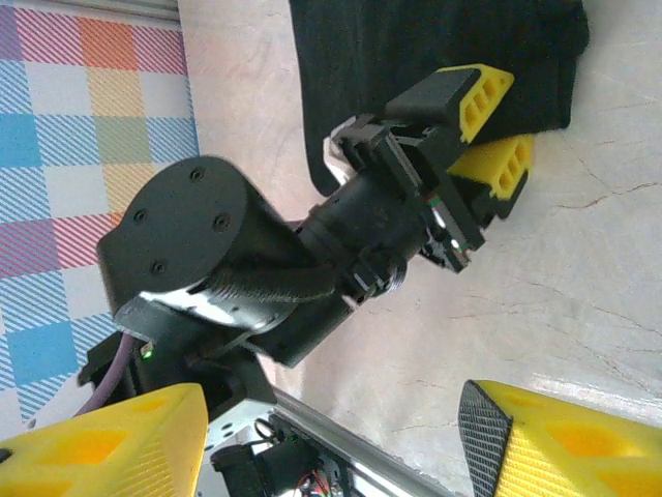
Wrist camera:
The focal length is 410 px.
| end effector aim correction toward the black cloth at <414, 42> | 2.4 inches to the right / 3.1 inches up |
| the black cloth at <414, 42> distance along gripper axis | 10.1 inches |
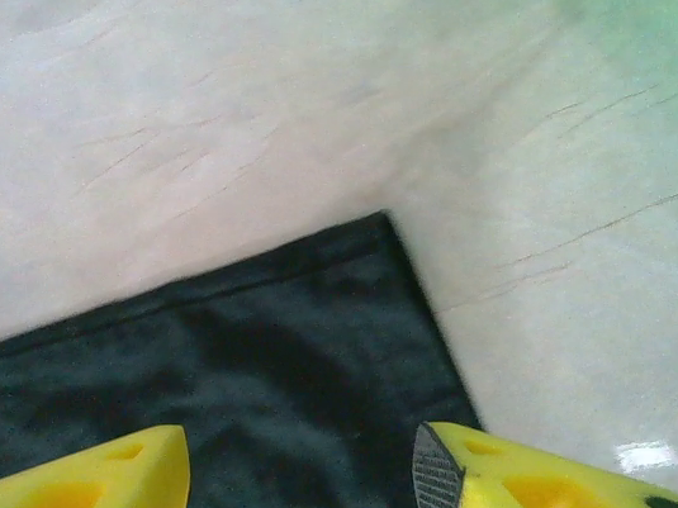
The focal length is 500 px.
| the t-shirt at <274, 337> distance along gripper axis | 3.1 inches |
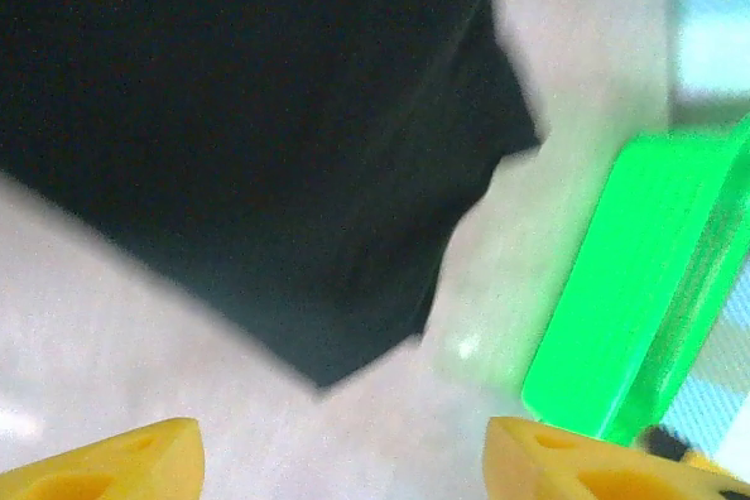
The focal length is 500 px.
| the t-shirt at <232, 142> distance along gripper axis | 5.5 inches |
